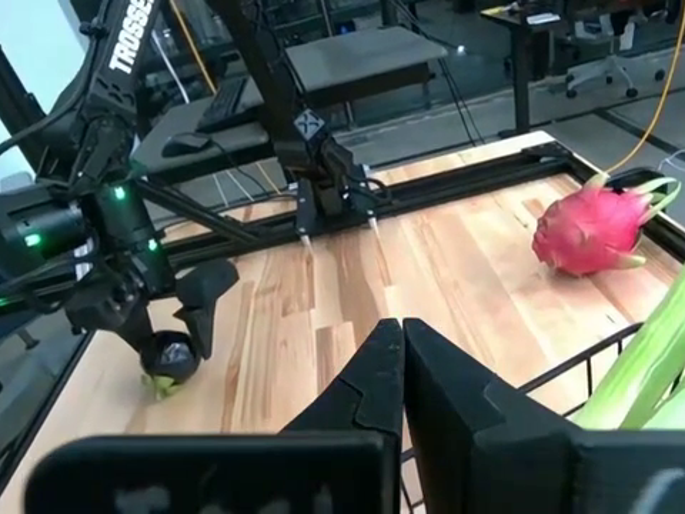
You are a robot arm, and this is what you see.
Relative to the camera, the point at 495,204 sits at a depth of 66.5 centimeters.
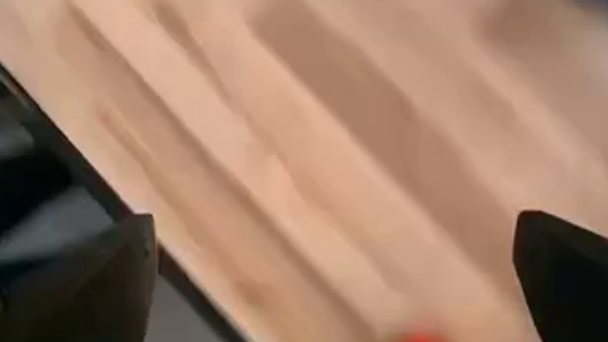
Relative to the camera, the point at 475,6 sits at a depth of 33.4 centimeters.
